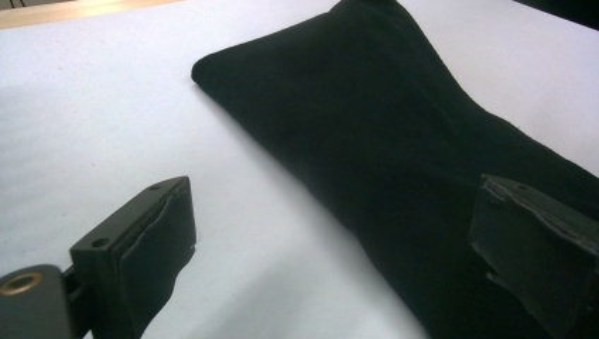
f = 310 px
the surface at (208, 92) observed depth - 22.4 centimetres
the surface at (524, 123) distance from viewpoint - 24.4 centimetres
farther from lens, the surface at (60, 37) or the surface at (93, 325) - the surface at (60, 37)
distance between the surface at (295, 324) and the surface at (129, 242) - 8.7 centimetres
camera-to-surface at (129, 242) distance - 6.5 centimetres
